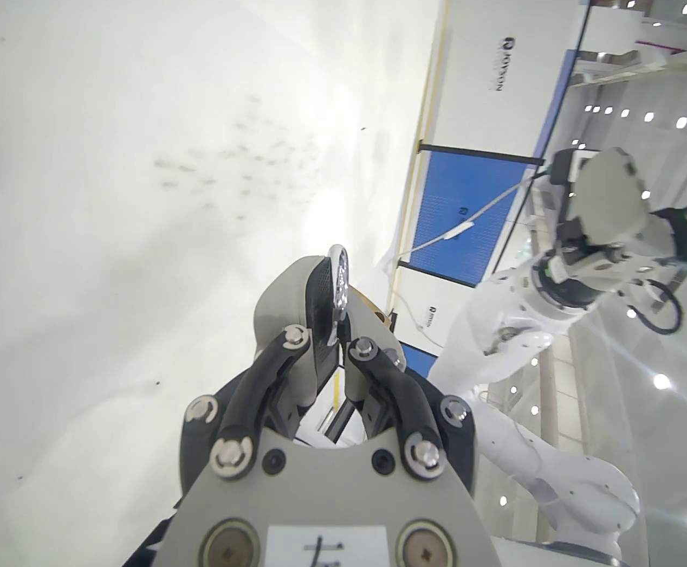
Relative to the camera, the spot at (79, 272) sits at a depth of 10.8 centimetres.
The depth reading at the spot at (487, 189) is 266.8 centimetres.
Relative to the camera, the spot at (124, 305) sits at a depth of 13.1 centimetres.
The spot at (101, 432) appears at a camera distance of 14.2 centimetres.
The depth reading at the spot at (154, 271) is 13.9 centimetres.
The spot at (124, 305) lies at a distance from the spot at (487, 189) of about 315.8 centimetres.
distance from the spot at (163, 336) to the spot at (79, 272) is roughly 6.4 centimetres
